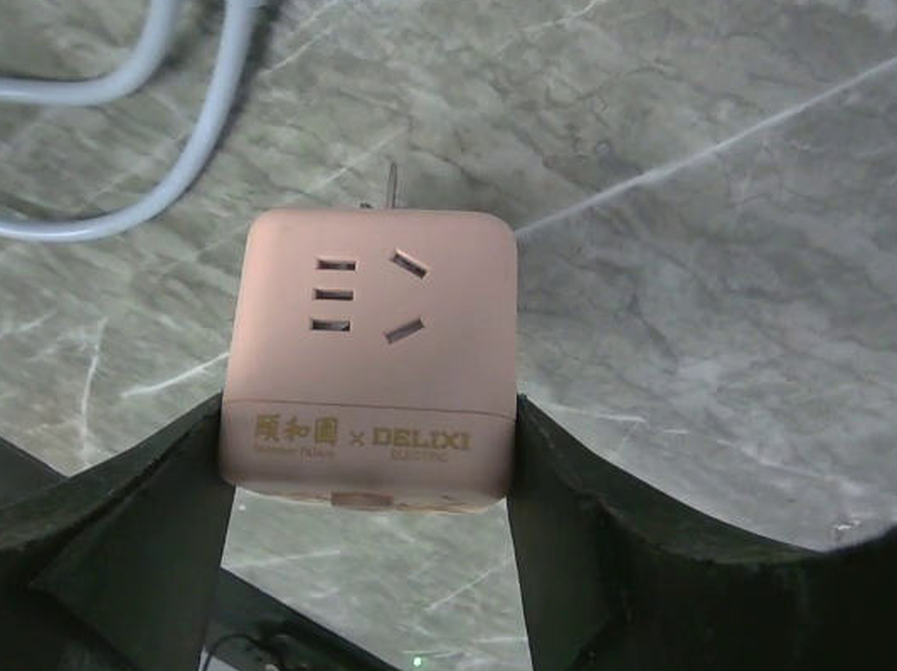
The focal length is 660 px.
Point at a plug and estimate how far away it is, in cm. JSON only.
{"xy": [371, 390], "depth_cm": 12.2}
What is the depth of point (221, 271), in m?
0.238
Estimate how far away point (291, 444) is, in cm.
12.0
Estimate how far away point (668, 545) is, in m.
0.065
